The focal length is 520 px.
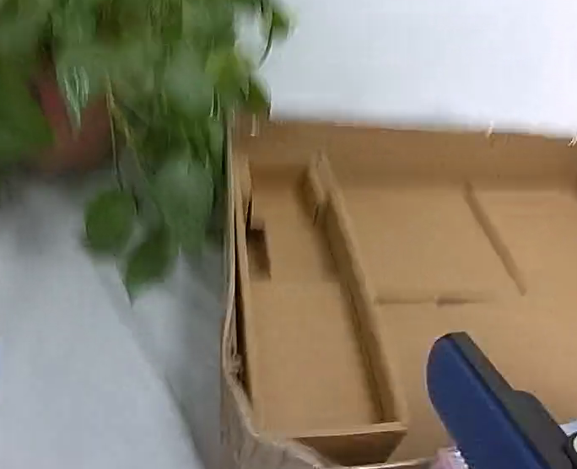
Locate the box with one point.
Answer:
(543, 270)

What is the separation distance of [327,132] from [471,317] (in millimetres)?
206

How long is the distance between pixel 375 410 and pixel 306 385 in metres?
0.045

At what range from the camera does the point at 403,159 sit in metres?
0.495

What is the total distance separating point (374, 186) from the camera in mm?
503

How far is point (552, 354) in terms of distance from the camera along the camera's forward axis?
0.365 meters

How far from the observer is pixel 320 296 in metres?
0.364

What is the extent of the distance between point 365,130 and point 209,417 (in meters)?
0.285

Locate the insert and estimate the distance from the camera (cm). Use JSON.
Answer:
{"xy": [307, 329], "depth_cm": 34.1}

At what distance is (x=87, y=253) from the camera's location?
415mm

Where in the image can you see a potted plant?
[3, 50]

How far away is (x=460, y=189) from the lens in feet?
1.714

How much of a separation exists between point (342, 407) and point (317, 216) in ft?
0.599

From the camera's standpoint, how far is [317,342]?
1.094ft

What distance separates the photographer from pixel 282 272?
1.266 ft

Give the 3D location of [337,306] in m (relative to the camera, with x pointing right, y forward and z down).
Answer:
(0.035, 0.357, 0.050)

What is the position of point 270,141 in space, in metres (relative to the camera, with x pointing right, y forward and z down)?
(-0.016, 0.458, -0.083)
